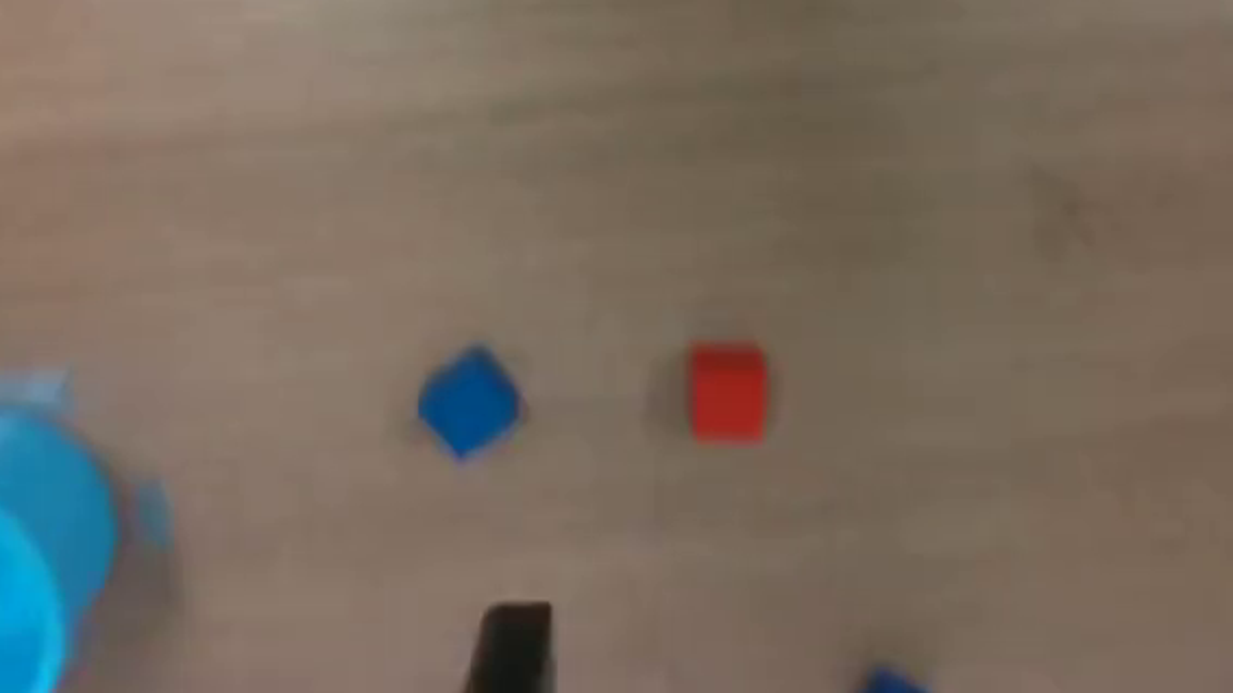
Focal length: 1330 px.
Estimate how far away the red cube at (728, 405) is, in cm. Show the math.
Real size ≈ 3.6 cm
Edge pixels: (728, 343), (728, 441)
Apparent size = 441 − 343 = 98 px
Depth = focal length × real size ÷ apparent size = 1330 × 3.6 ÷ 98 = 48.9 cm
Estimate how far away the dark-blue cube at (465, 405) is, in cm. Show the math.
Real size ≈ 3.2 cm
Edge pixels: (432, 428), (508, 377)
Apparent size = √((508 − 432)² + (428 − 377)²) = 92 px
Depth = focal length × real size ÷ apparent size = 1330 × 3.2 ÷ 92 = 46.3 cm
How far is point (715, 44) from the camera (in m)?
0.474
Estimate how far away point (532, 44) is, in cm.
47.1
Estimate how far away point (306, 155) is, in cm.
47.5
